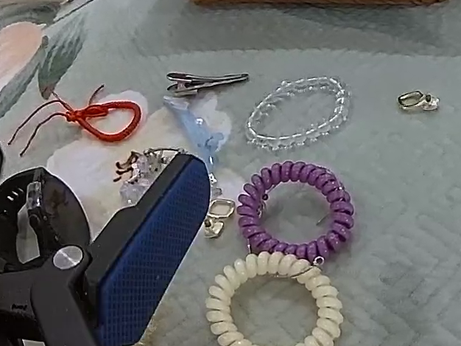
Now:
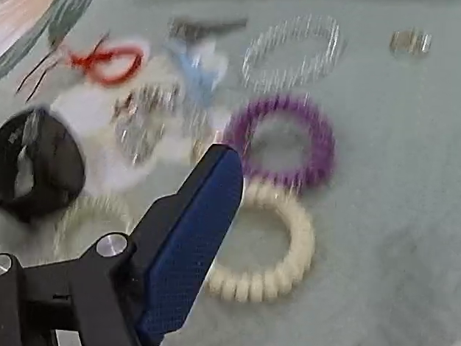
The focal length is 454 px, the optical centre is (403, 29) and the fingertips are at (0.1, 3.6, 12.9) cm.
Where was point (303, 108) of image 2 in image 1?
[316, 172]
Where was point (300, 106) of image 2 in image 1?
[314, 171]
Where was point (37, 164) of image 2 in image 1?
[41, 229]
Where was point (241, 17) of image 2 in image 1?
[242, 72]
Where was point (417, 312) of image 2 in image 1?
out of view
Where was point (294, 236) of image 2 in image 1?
[320, 306]
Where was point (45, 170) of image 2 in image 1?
[51, 237]
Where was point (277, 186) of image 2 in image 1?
[298, 255]
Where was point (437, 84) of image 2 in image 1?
[449, 144]
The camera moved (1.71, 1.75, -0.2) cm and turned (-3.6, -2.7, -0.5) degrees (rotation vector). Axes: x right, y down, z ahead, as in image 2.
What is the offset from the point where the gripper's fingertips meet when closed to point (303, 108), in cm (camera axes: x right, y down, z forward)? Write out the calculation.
Match in image 1: (316, 172)
Lens distortion: small
Corrected for the turn = (316, 172) rotated by (3.6, 2.7, 0.5) degrees = (338, 140)
Parallax in x = 338 - 303 = 35 px
Pixels from centre = 338 - 403 = -65 px
Depth = (focal length * move right - pixels from centre * move ahead) / parallax = (454 * 1.71 - (-65) * (-0.2)) / 35 = (776.34 - 13) / 35 = 763.34 / 35 = 21.8 cm
Right of the camera = (x - centre x) * depth / focal length = (303 - 403) * 21.8 / 454 = -4.8 cm
Down from the camera = (y - centre y) * depth / focal length = (108 - 29) * 21.8 / 454 = 3.8 cm
From the fingertips = (right, down, depth) - fingertips = (-4.8, 3.8, 21.8) - (0.1, 3.6, 12.9) = (-4.9, 0.2, 8.9) cm
Between the fingers? no
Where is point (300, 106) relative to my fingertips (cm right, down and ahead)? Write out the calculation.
Match in image 1: (314, 171)
Lens distortion: small
Corrected for the turn = (314, 171) rotated by (3.6, 2.7, 0.5) degrees = (336, 139)
Parallax in x = 336 - 300 = 36 px
Pixels from centre = 336 - 403 = -67 px
Depth = (focal length * move right - pixels from centre * move ahead) / parallax = (454 * 1.71 - (-67) * (-0.2)) / 36 = (776.34 - 13.4) / 36 = 762.94 / 36 = 21.2 cm
Right of the camera = (x - centre x) * depth / focal length = (300 - 403) * 21.2 / 454 = -4.8 cm
Down from the camera = (y - centre y) * depth / focal length = (106 - 29) * 21.2 / 454 = 3.6 cm
From the fingertips = (right, down, depth) - fingertips = (-4.8, 3.6, 21.2) - (0.1, 3.6, 12.9) = (-4.9, 0.0, 8.3) cm
Between the fingers? no
